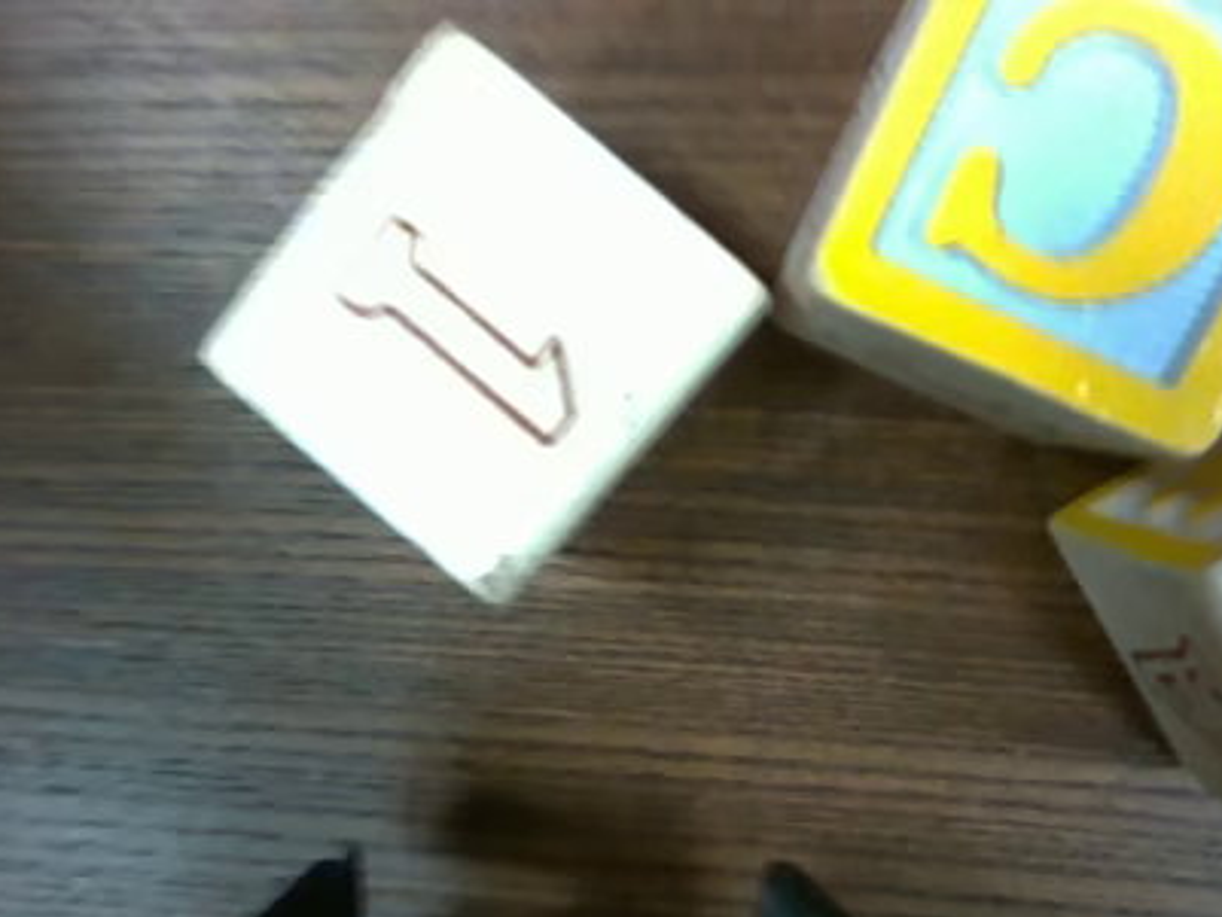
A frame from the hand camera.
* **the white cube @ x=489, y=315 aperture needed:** 29 mm
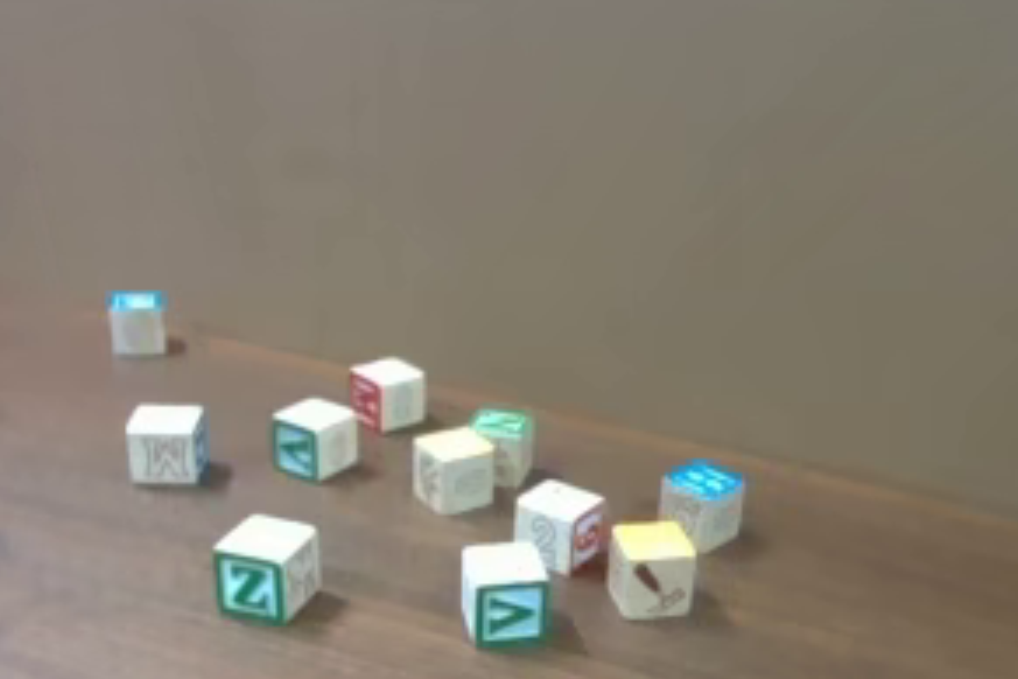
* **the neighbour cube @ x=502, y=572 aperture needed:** 34 mm
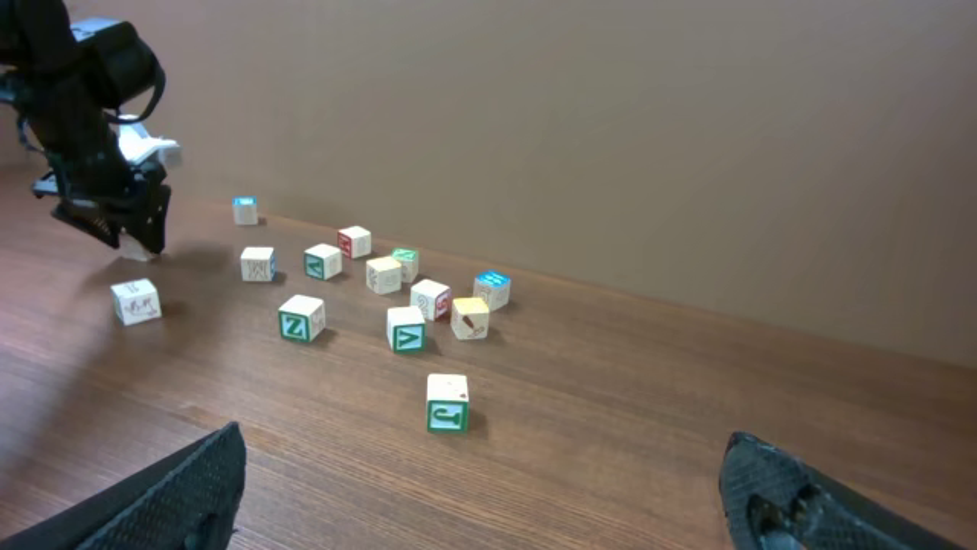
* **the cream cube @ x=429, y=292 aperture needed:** 39 mm
